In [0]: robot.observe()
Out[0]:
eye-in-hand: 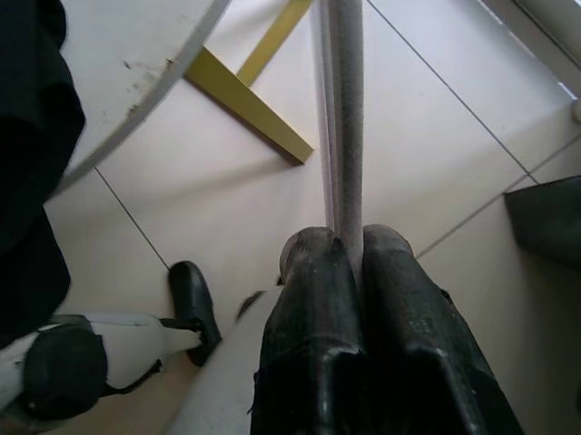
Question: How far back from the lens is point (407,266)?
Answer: 73 mm

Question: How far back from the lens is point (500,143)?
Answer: 651 mm

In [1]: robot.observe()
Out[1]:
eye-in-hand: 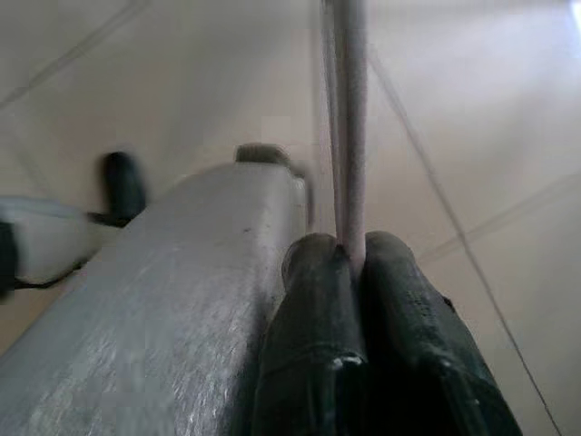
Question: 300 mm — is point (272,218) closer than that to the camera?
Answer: yes

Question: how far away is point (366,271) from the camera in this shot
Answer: 76 mm

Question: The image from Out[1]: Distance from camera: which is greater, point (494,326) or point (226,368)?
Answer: point (494,326)

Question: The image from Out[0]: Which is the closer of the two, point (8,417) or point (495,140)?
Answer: point (8,417)

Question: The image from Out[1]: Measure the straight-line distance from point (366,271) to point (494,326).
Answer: 754 mm

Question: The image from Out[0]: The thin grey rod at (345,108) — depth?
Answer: 71 mm

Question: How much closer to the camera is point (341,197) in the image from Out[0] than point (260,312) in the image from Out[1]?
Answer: 22 mm

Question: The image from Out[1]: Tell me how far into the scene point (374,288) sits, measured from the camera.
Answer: 71 mm

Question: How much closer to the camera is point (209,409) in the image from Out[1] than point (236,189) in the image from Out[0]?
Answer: 572 mm

